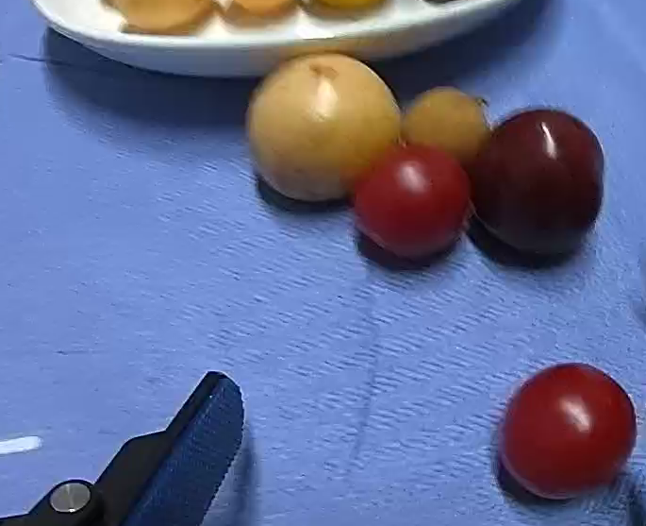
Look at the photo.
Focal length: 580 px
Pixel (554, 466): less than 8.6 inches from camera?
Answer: Yes
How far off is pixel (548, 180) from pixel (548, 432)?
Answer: 2.5 inches
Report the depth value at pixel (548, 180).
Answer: 5.4 inches
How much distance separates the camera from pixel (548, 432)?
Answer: 4.3 inches
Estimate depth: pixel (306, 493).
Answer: 5.2 inches
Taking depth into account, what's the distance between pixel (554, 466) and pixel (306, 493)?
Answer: 2.3 inches
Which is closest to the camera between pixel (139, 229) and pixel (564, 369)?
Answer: Pixel (564, 369)
